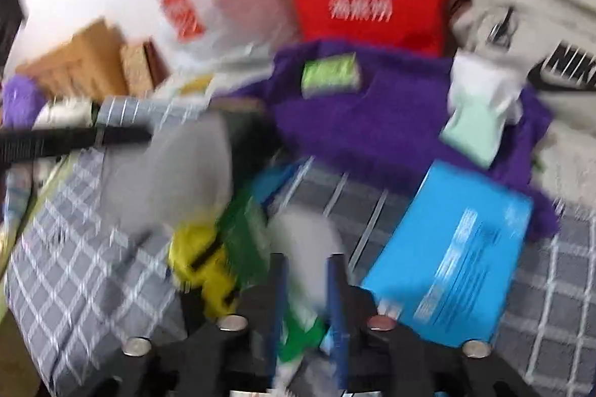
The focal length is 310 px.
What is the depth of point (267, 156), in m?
0.336
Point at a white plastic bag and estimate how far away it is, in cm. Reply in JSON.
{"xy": [219, 7], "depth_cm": 40.2}
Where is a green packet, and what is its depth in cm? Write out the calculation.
Pixel: (331, 73)
Edges: (301, 78), (359, 71)
Apparent span = √((359 - 301)² + (78 - 71)²) = 58 px
Physical span ≈ 7.8 cm
Distance from the camera = focal length · physical span / apparent span = 310 · 7.8 / 58 = 41.7 cm
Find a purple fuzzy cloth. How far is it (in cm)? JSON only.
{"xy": [379, 133], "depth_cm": 33.3}
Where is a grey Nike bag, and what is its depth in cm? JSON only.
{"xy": [537, 11], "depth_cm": 26.1}
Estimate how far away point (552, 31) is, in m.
0.256
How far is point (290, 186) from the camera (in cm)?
31.2
